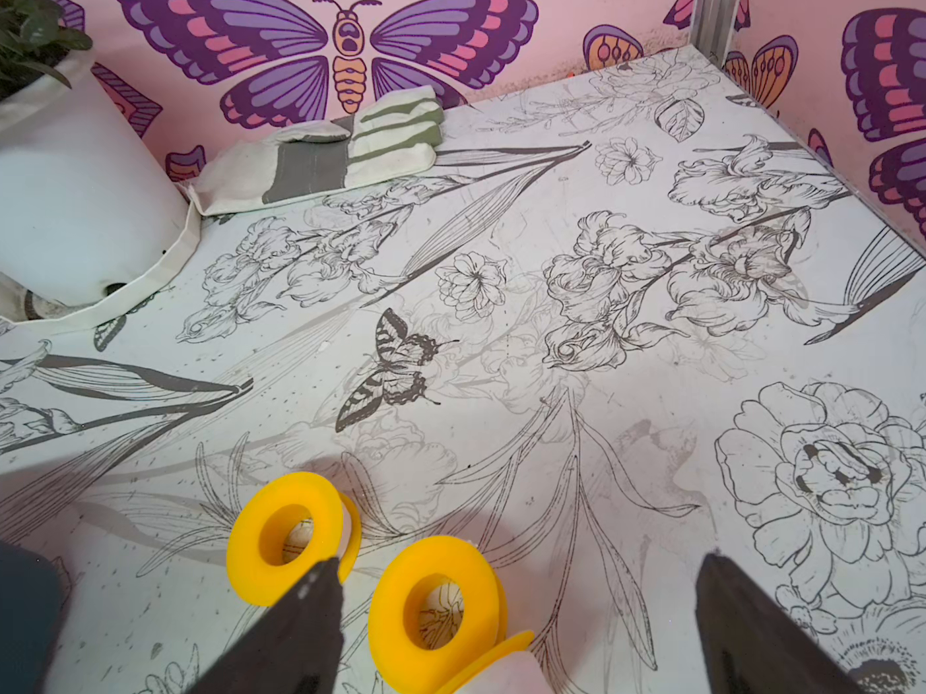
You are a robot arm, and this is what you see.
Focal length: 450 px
### For the sealing tape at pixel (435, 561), the stationary target, which direction must the plant pot at pixel (53, 195) be moved horizontally in the image?
a) left b) right
b)

### Can you tell whether the sealing tape is farther from the camera or closer to it than the plant pot at pixel (53, 195)?
a) farther b) closer
b)

### Direction in the image for moving the sealing tape to the plant pot at pixel (53, 195)? Pick up or down.
a) down b) up
b)

